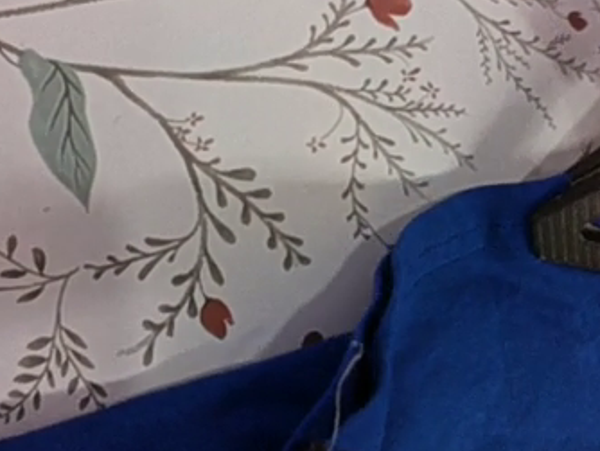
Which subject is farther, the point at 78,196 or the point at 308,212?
the point at 308,212

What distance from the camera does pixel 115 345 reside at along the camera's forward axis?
146mm

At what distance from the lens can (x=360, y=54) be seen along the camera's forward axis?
167 millimetres

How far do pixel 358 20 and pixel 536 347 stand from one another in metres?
0.111

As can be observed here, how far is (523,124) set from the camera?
0.618ft

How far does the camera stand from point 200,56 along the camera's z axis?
152 mm

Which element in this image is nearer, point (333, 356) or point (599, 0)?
point (333, 356)

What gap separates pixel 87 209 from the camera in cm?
14.3

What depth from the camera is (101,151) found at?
0.144 meters

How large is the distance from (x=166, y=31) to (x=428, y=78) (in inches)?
3.06

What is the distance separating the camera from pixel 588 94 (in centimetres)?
19.9

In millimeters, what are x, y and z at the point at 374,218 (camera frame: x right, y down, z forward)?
(21, -2, 170)

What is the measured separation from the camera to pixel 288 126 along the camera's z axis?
0.526ft

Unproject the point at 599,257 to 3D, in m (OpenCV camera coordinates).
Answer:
(0.086, 0.011, 0.163)

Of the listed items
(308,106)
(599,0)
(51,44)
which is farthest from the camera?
(599,0)

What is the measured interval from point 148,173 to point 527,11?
0.136 meters

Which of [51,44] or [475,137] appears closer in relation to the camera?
[51,44]

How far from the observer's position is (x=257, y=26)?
15.6 cm

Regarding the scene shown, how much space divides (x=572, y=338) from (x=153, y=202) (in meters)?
0.132

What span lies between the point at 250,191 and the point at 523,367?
0.318 ft

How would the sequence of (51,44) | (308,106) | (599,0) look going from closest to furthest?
(51,44) → (308,106) → (599,0)

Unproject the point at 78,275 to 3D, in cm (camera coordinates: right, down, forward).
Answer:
(-5.4, 1.3, 14.2)

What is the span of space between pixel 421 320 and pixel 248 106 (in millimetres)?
76
